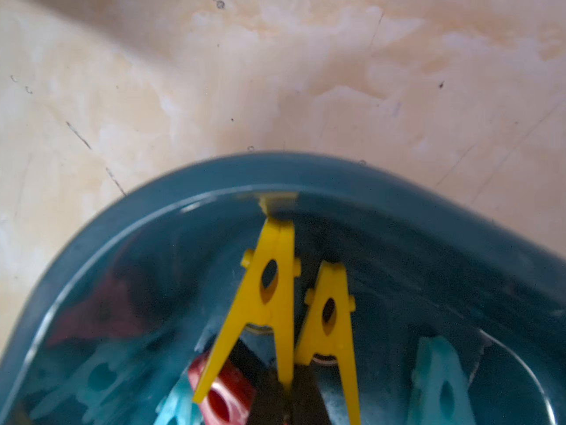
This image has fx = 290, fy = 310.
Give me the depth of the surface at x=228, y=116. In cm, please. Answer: 11.5 cm.
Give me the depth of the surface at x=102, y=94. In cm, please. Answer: 11.9 cm.
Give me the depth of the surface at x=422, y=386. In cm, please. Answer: 9.4 cm.
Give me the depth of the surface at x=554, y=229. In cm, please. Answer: 10.4 cm.
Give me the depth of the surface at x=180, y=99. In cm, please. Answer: 11.6 cm.
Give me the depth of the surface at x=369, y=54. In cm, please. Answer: 11.1 cm.
